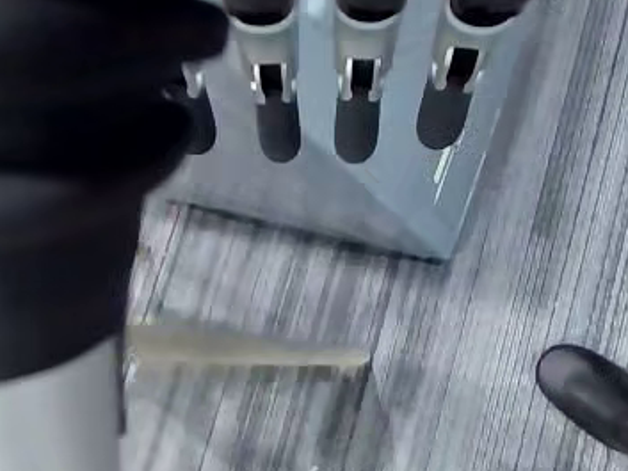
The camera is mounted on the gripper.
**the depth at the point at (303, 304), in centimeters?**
68.0 centimeters

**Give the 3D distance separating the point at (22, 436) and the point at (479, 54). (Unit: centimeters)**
12.3 centimeters

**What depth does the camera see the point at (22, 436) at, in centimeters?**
6.6 centimeters

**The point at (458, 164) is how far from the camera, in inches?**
23.0 inches

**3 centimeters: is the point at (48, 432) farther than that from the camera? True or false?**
true

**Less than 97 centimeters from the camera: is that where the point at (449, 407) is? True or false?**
true

